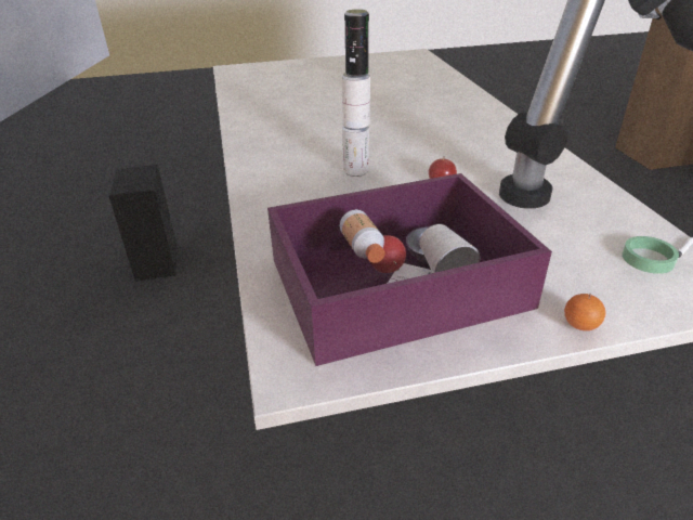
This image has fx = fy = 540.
Question: Give me the depth of the cup seen at (444, 243). [metres] Just the number.
Answer: 0.91

Question: Estimate the camera's range to the can seen at (355, 102). [metres] Just the number.
Answer: 1.25

Question: So which is further, the bottle seen at (363, 235) or point (121, 509)?
Answer: point (121, 509)

Question: Check if point (449, 278) is closer to camera than point (382, 176).
Answer: Yes.

Question: Is point (349, 340) or is point (430, 403) the farther one from the camera?
Answer: point (430, 403)

Question: depth from camera for point (439, 68)
[metres] Just the number.
Answer: 2.10

Question: Can you tell how far point (517, 198) is from the camera? [metres] Just the number.
Answer: 1.20

